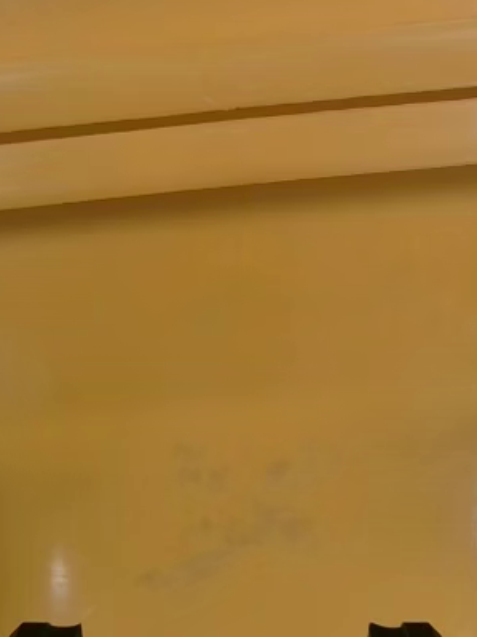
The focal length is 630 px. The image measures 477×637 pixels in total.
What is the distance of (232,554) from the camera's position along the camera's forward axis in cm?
25.7

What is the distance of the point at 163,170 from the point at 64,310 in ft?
0.304

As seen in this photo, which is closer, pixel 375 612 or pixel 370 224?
pixel 370 224

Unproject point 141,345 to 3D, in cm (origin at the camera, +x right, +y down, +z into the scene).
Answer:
(-3.6, 1.0, 23.0)

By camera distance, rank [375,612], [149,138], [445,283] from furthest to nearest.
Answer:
[375,612] → [445,283] → [149,138]

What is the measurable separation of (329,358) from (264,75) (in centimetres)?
11.7

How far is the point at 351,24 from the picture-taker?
0.665ft

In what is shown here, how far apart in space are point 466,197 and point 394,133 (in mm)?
82

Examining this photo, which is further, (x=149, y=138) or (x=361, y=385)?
(x=361, y=385)

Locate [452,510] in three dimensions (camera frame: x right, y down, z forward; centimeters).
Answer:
(8.7, 7.8, 25.5)

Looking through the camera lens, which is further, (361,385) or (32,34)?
(361,385)

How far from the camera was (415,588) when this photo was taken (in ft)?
0.871

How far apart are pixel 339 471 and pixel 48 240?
0.140m

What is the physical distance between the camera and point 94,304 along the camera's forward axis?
22.5 cm

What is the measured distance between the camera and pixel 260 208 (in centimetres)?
21.8

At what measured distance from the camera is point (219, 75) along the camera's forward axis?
0.475 ft

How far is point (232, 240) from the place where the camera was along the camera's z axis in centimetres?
22.0

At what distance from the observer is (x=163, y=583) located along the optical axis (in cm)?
26.0

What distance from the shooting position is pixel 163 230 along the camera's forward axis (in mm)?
218

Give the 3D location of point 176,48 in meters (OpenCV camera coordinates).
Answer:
(-0.014, -0.062, 0.146)

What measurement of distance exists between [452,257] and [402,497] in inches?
3.85

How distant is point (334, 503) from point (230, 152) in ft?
0.519

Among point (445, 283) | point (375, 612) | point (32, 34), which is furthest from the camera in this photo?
point (375, 612)
